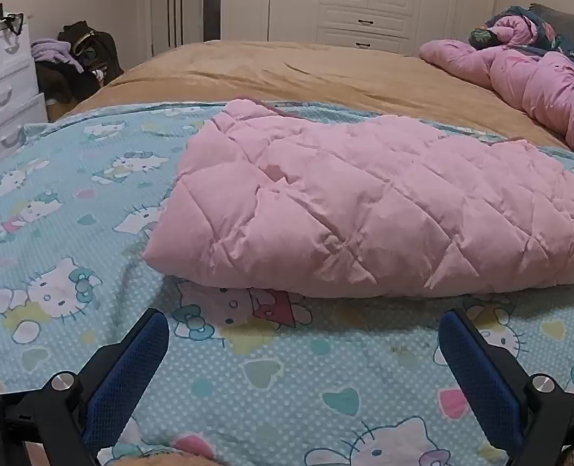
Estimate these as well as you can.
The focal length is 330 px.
between the point at (306, 398) and the point at (264, 72) which is further from camera
Answer in a sentence.
Answer:
The more distant is the point at (264, 72).
Depth ordering question: the point at (152, 102) in front of the point at (265, 363) relative to the camera? (yes/no)
Answer:
No
Determine whether the point at (541, 141) is positioned at a distance of less than 130cm from the camera. (yes/no)
Answer:
Yes
In this photo, does the point at (466, 152) lie less than 27cm from the point the shot was taken from? (yes/no)
Answer:
No
